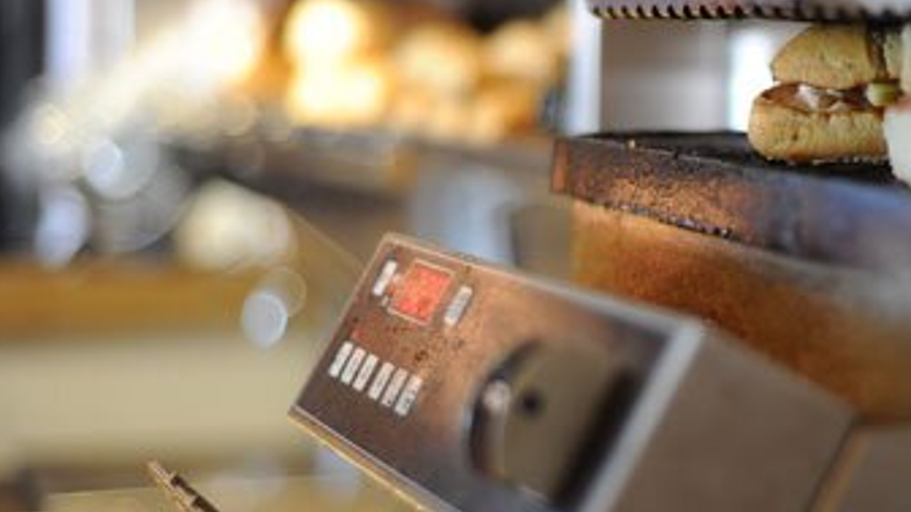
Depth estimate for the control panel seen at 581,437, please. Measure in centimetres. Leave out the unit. 106.2
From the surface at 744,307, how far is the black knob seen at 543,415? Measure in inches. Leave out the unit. 7.1
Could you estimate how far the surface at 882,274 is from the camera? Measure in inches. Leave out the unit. 43.6
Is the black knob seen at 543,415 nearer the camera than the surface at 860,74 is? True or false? True.
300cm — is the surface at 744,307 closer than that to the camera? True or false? True.
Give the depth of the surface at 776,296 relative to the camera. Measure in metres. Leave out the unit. 1.198
